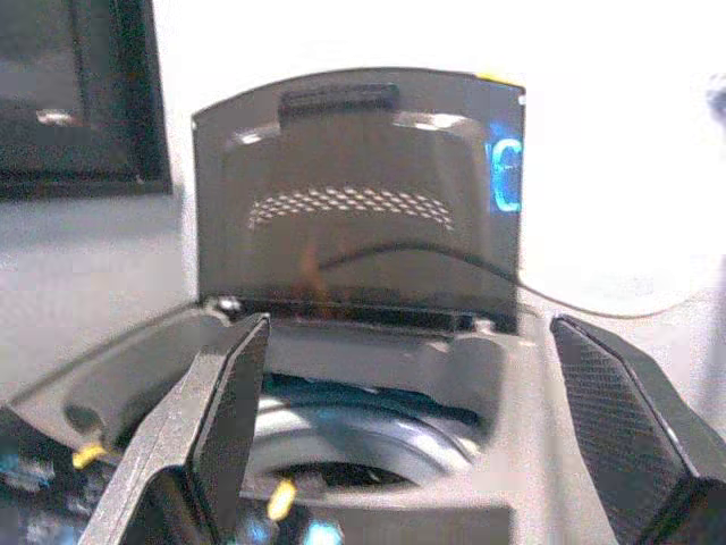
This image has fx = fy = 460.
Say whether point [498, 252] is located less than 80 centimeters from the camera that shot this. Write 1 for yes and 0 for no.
1
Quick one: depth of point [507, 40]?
57.6 centimeters.
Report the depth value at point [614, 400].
8.4 centimeters.
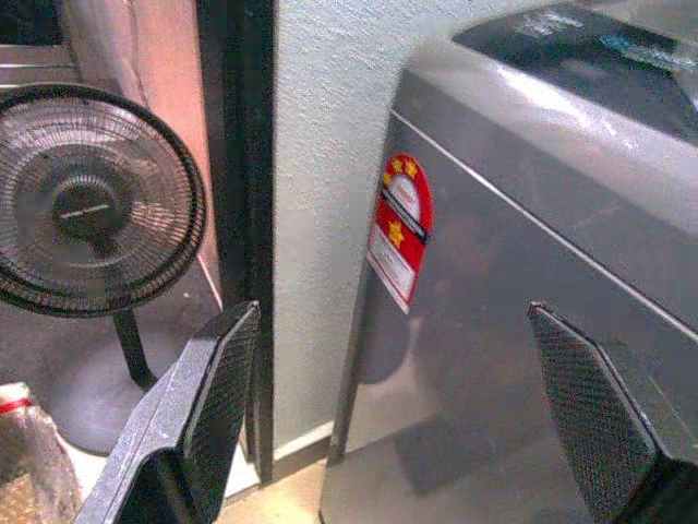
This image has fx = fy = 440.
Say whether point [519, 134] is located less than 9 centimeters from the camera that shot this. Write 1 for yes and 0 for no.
0
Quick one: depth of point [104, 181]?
61.0 centimeters.
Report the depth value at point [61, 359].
86.3 centimeters.
